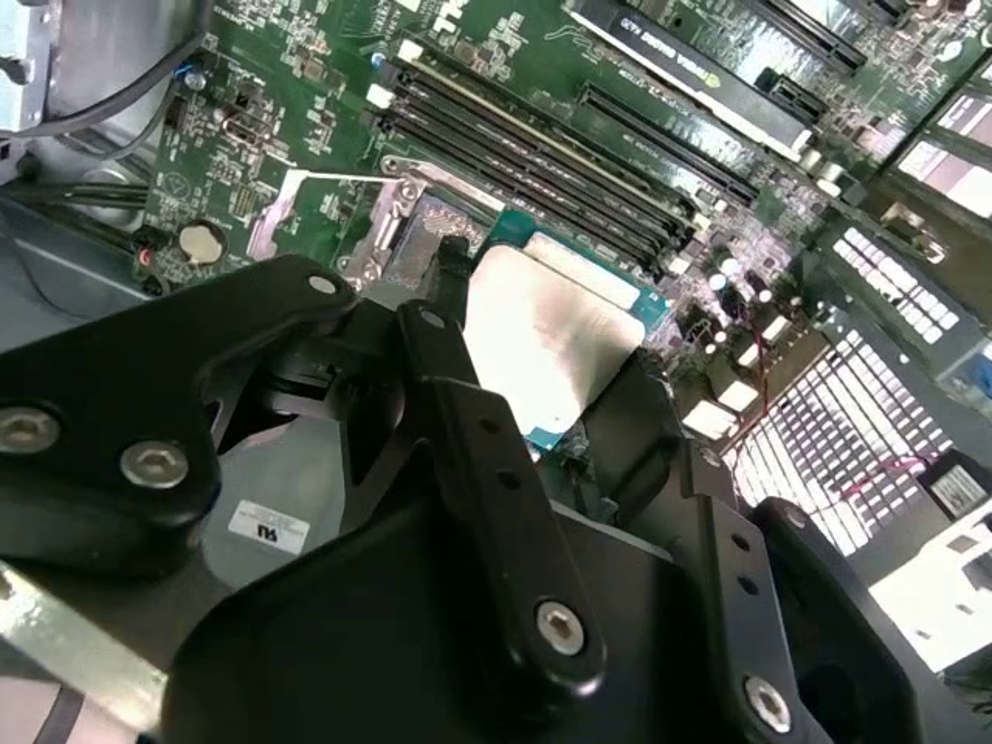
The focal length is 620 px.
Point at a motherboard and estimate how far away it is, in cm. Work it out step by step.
Pixel: (684, 140)
Opposite edges: (157, 177), (868, 177)
Size in the image = 868 - 157 = 711 px
Real size ≈ 32.2 cm
Depth = focal length * real size / size in the image = 620 * 32.2 / 711 = 28.1 cm
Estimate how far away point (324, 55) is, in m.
0.251
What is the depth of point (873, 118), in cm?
25.4
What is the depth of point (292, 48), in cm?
25.0
